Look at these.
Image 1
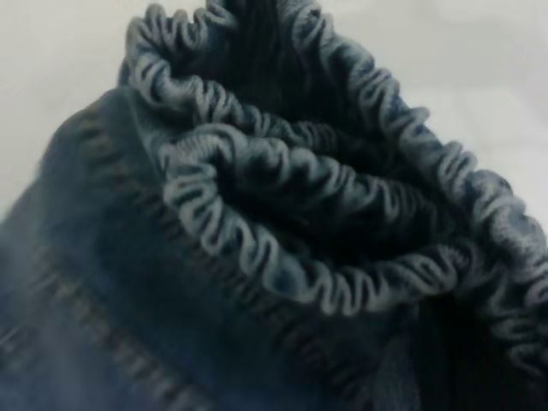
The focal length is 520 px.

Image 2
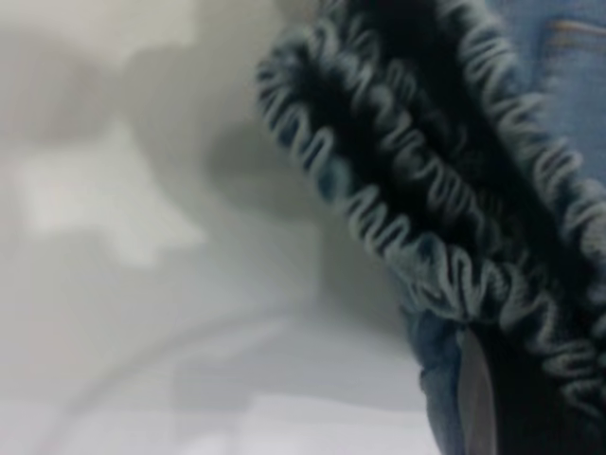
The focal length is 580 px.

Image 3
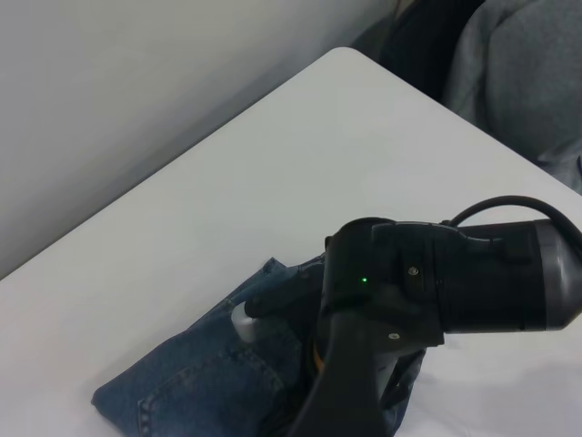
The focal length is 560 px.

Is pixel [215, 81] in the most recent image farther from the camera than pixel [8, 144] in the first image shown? yes
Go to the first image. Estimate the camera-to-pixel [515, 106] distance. 40.0 centimetres
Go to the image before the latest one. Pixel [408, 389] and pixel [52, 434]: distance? 10.0 centimetres
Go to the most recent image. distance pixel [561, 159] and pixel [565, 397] 51.4 centimetres
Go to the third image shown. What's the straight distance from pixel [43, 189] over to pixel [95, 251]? 8.8 centimetres
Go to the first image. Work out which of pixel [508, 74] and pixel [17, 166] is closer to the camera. pixel [17, 166]
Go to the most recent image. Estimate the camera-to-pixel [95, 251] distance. 59.0 centimetres
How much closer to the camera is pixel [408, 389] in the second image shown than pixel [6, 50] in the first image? 9.9 centimetres
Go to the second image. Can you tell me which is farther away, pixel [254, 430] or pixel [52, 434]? pixel [254, 430]
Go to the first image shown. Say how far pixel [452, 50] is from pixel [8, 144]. 30.9 centimetres
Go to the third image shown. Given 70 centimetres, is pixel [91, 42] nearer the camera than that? yes
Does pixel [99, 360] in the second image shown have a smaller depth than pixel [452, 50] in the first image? yes
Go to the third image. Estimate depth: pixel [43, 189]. 59.8 centimetres
